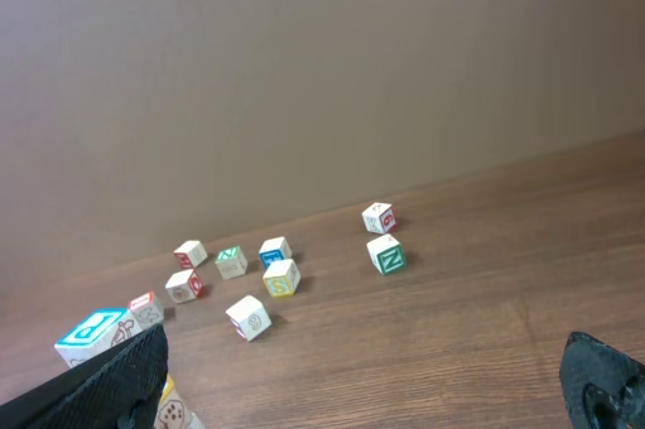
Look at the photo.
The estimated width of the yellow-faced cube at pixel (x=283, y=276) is 4 centimeters.
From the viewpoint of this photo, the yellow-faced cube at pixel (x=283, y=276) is 46 centimeters away.
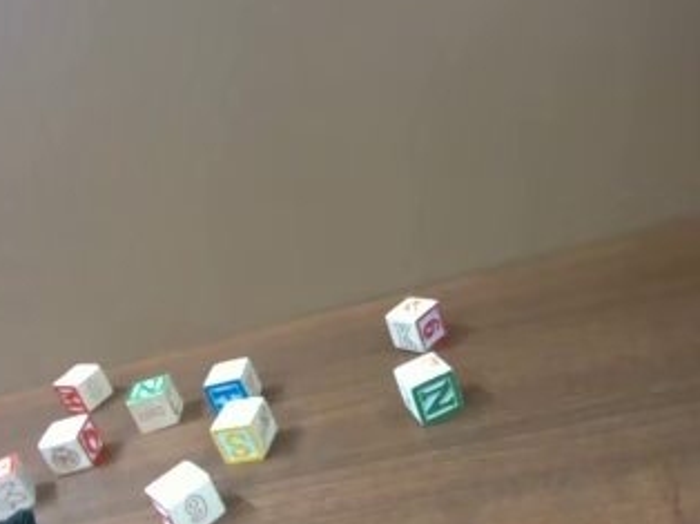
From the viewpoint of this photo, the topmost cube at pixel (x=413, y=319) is 53 centimeters away.
